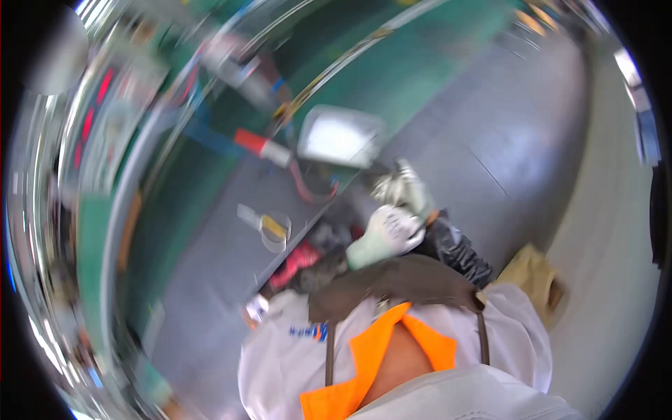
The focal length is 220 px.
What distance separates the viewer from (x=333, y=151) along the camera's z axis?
0.627 metres

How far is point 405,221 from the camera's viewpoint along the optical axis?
34.2 cm

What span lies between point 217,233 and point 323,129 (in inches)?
20.17

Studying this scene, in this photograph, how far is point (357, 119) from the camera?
1.967 ft

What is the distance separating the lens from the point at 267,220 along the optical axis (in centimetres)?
67.5

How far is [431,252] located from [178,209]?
0.913 meters

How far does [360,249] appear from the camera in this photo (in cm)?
37.1

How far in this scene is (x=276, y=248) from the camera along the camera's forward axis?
678 mm

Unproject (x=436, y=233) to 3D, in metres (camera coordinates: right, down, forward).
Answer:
(0.183, 0.036, 0.373)

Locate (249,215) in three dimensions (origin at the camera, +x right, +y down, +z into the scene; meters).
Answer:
(-0.298, 0.005, 0.684)

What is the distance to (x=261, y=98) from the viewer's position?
0.498 meters

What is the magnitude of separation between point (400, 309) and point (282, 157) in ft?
1.817

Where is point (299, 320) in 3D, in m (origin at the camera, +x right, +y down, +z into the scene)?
(-0.050, 0.139, 0.255)

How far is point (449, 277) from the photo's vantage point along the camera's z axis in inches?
8.94

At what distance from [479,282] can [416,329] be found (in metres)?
0.223

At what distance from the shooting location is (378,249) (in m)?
0.350
